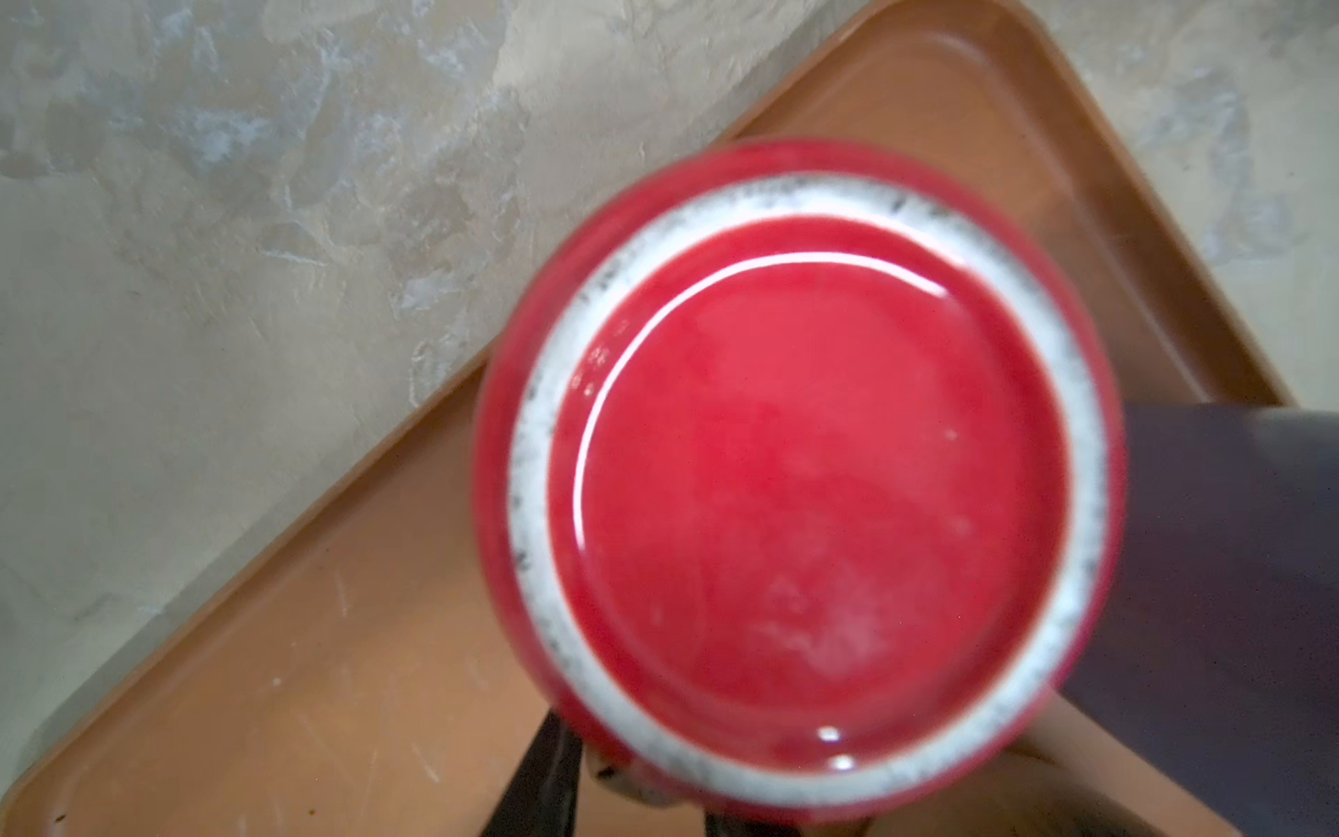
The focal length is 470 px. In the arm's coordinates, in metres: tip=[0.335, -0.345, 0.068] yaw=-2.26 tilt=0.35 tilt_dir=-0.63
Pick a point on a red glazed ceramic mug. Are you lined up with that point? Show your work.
Red glazed ceramic mug: pixel (797, 329)
Spot straight below the gripper: (641, 562)
Gap right in the picture: about 0.020 m
Gap up in the picture: about 0.063 m
Picture right, in the arm's axes = (cos(yaw), sin(yaw)) = (cos(-2.26), sin(-2.26)) = (-0.636, -0.772)
Picture up, in the arm's axes = (-sin(yaw), cos(yaw)) = (0.772, -0.636)
Move = gap right * picture right + gap up * picture up = 0.020 * (-0.636, -0.772) + 0.063 * (0.772, -0.636) = (0.036, -0.056) m
Target = tip + move = (0.335, -0.345) + (0.036, -0.056) = (0.371, -0.401) m
Length of the move = sqrt(0.036^2 + (-0.056)^2) = 0.067 m
Lined up (within 0.02 m)? 0.067 >= 0.02, so no
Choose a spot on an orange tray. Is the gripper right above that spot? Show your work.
Orange tray: pixel (337, 704)
Spot straight below the gripper: (641, 562)
Gap right in the picture: about -0.095 m
Gap up in the picture: about -0.042 m
Picture right, in the arm's axes = (cos(yaw), sin(yaw)) = (cos(-2.26), sin(-2.26)) = (-0.636, -0.772)
Picture up, in the arm's axes = (-sin(yaw), cos(yaw)) = (0.772, -0.636)
Move = gap right * picture right + gap up * picture up = -0.095 * (-0.636, -0.772) + (-0.042) * (0.772, -0.636) = (0.028, 0.100) m
Target = tip + move = (0.335, -0.345) + (0.028, 0.100) = (0.363, -0.245) m
Length of the move = sqrt(0.028^2 + 0.100^2) = 0.104 m
Lined up (within 0.02 m)? 0.104 >= 0.02, so no
